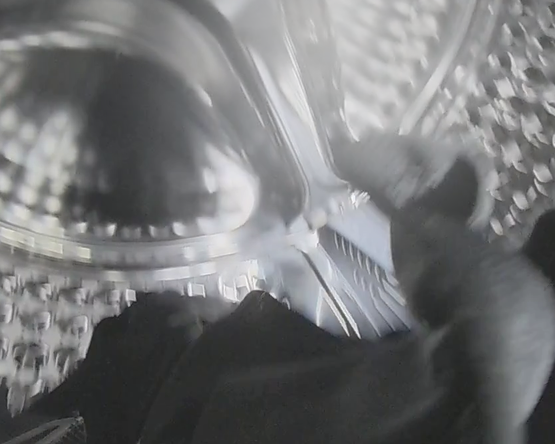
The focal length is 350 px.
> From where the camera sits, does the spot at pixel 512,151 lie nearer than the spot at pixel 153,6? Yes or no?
No.
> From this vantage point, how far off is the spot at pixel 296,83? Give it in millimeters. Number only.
226
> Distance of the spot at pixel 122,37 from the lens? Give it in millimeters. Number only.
168
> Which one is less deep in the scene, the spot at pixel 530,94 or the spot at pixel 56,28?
spot at pixel 56,28
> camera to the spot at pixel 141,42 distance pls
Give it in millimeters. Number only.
174
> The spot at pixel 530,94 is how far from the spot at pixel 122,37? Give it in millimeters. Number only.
298
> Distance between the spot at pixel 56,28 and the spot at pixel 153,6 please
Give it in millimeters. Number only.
54
